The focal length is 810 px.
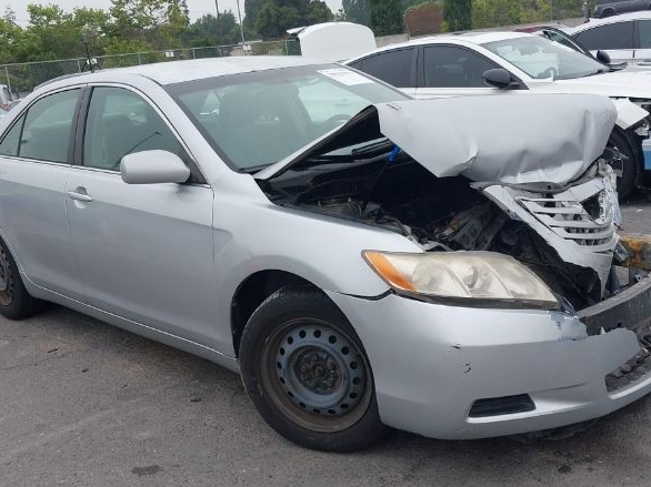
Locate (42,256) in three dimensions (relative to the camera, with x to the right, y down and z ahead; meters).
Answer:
(-1.69, 0.08, 4.85)

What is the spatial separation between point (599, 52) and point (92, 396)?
6.85 meters

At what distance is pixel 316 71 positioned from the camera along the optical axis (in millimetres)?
4739

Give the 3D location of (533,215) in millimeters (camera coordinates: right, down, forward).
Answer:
(835, -112, 3275)

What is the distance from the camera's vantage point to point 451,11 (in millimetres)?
42545

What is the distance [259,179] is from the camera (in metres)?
3.62

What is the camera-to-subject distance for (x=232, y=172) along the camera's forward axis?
371 centimetres

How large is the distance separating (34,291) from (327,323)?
265 cm

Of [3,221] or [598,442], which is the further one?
[3,221]

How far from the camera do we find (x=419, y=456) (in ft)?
11.0

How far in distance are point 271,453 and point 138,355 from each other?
159 centimetres

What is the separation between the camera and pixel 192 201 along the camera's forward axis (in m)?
3.75

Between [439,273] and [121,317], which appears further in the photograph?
[121,317]

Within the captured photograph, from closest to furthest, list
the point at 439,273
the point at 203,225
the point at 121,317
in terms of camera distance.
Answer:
1. the point at 439,273
2. the point at 203,225
3. the point at 121,317

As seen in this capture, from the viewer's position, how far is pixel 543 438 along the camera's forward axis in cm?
334

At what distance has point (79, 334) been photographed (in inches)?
207

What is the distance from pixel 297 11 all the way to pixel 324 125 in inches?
3053

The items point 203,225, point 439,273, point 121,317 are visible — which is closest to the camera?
point 439,273

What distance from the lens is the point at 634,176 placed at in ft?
23.9

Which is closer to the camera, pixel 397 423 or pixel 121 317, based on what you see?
pixel 397 423

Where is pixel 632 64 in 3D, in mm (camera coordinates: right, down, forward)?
(3744, -2181, 9968)

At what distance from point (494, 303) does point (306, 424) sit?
1.00 m

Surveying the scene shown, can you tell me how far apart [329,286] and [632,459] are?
1353 millimetres
